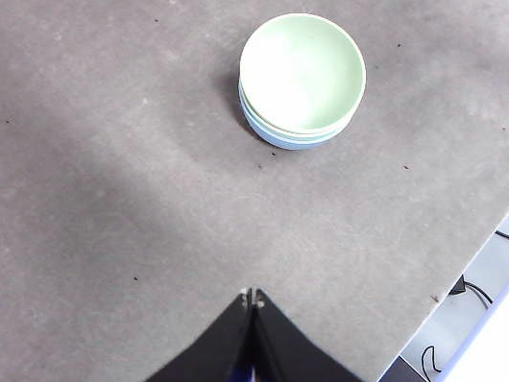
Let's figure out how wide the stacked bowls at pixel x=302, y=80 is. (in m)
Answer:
About 0.140 meters.
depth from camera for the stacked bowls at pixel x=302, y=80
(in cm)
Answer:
It's roughly 53.4 centimeters from the lens.
